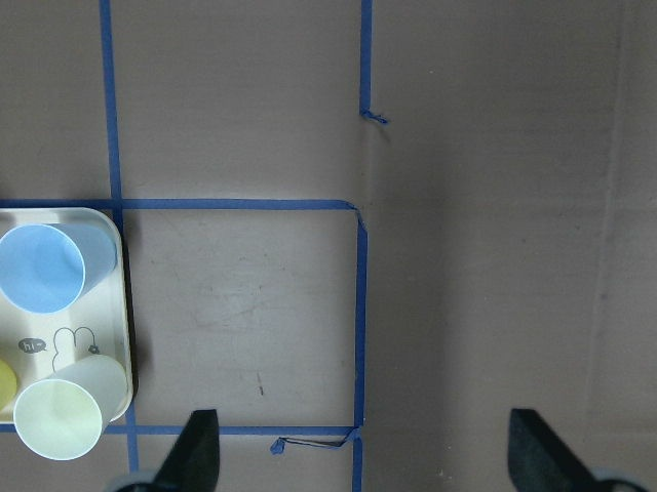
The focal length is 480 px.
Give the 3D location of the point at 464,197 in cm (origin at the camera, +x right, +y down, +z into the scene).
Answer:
(13.0, -5.0, 46.4)

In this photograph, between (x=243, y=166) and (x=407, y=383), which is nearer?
(x=243, y=166)

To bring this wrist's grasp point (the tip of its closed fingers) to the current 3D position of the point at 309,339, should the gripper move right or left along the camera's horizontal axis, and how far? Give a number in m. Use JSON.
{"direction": "left", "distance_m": 0.034}

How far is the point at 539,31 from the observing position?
1.444ft

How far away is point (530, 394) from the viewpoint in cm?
49.6

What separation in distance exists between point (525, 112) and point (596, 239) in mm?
145

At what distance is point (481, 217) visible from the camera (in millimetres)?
467

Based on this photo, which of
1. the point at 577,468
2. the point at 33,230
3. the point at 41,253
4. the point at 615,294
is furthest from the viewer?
the point at 615,294

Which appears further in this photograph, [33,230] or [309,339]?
[309,339]

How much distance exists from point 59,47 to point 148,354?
308 mm

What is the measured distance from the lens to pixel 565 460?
0.12m

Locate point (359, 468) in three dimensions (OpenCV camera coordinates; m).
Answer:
(0.031, 0.237, 0.509)

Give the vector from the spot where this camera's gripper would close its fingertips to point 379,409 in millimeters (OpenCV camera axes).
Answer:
(38, 112, 339)

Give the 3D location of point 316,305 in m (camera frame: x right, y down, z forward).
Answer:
(-0.014, 0.059, 0.481)

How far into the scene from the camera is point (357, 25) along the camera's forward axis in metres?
0.44

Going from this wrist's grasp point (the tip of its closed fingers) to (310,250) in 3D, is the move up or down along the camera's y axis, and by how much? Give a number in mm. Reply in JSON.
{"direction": "up", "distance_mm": 55}

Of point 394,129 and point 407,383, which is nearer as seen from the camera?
point 394,129

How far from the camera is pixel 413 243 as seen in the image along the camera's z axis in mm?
471

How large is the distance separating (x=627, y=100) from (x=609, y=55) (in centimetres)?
4.6

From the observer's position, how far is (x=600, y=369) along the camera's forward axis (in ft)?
1.61

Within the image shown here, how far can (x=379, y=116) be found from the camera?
1.481ft

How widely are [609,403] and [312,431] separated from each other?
1.026 ft

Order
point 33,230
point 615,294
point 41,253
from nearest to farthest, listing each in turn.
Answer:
point 33,230
point 41,253
point 615,294

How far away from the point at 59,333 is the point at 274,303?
224mm

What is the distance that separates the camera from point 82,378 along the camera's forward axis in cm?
42.4

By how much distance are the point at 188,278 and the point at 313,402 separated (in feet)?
0.60

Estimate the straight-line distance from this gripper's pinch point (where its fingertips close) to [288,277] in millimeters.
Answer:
322
